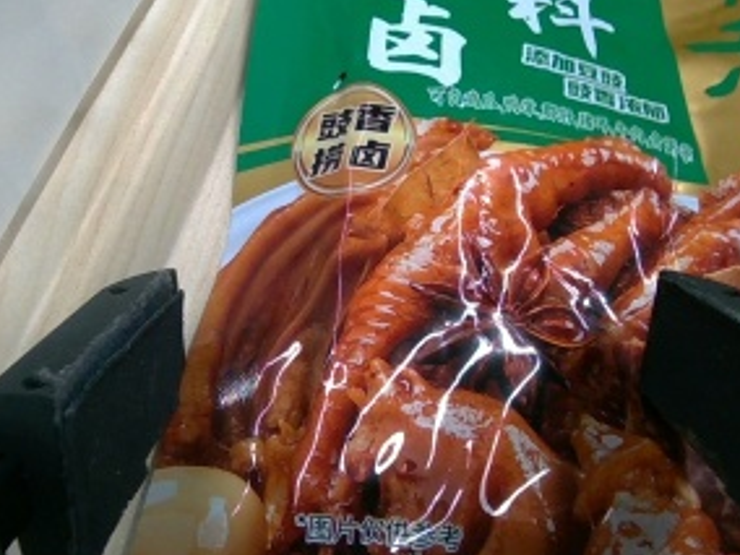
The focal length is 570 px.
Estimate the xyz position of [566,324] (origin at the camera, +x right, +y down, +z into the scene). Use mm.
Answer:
(34, 8, 97)

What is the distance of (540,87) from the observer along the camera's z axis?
0.121 meters

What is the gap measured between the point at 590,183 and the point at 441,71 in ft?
0.127

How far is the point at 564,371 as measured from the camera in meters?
0.095

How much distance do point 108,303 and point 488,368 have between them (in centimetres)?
5.9

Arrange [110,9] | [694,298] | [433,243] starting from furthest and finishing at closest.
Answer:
[110,9], [433,243], [694,298]

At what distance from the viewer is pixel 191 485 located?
0.280 ft

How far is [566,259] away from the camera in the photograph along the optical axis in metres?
0.102

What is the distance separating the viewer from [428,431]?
0.293 ft

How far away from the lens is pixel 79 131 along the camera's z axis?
12.1cm

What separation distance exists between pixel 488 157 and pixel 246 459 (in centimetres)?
7.0

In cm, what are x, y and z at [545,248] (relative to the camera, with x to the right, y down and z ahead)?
(3.2, -0.5, 10.3)

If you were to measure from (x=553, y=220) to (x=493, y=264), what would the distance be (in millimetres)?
17

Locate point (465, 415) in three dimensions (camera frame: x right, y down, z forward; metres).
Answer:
(0.015, 0.022, 0.090)

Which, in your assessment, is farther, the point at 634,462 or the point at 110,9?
the point at 110,9

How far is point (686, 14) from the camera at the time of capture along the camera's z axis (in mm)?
142

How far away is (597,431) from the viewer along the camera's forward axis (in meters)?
0.093

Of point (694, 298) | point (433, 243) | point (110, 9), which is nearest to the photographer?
point (694, 298)

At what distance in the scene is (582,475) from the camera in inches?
3.55

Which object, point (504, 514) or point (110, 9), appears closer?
point (504, 514)

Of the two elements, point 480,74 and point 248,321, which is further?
point 480,74

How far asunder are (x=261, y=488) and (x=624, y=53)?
0.123 metres

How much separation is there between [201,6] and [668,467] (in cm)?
14.0
